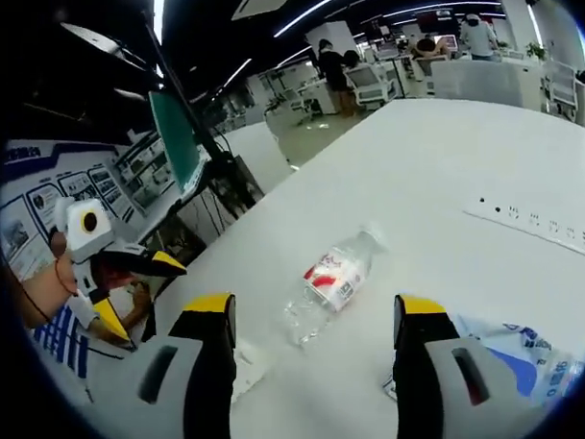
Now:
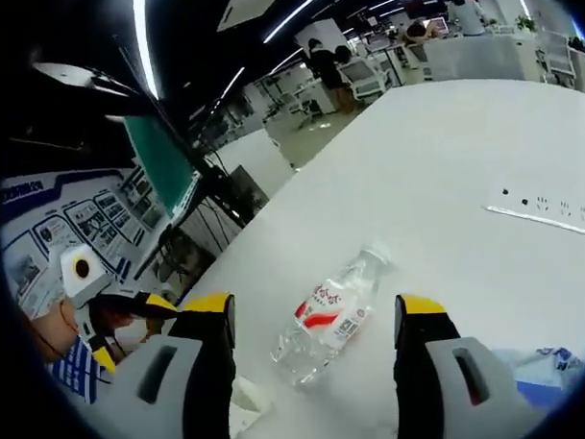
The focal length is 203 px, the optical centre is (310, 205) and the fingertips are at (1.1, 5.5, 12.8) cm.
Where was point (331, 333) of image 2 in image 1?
[334, 293]
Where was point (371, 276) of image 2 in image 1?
[366, 254]
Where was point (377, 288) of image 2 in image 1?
[370, 265]
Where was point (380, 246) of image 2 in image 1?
[375, 230]
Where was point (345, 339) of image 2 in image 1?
[344, 301]
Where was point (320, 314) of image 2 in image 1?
[326, 276]
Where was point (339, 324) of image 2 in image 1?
[340, 285]
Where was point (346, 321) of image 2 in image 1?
[346, 283]
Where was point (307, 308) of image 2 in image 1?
[316, 271]
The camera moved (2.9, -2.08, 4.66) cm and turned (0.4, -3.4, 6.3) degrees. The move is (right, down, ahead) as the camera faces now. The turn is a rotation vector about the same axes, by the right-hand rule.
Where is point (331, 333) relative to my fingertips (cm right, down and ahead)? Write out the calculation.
Match in image 1: (334, 293)
Lens distortion: too large to triangulate
Depth by eye ≈ 15.0 cm
Right of the camera ≈ 1.8 cm
Down from the camera ≈ 11.1 cm
From the fingertips = (right, down, depth) - fingertips = (1.8, 11.1, 15.0) - (1.1, 5.5, 12.8) = (0.7, 5.6, 2.2) cm
Is that point where the fingertips would close? no
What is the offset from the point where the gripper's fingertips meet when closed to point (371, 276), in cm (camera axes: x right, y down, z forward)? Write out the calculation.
Match in image 1: (366, 254)
Lens distortion: too large to triangulate
Depth by eye ≈ 18.4 cm
Right of the camera ≈ 5.9 cm
Down from the camera ≈ 6.9 cm
From the fingertips = (right, down, depth) - fingertips = (5.9, 6.9, 18.4) - (1.1, 5.5, 12.8) = (4.8, 1.4, 5.6) cm
Is that point where the fingertips would close? no
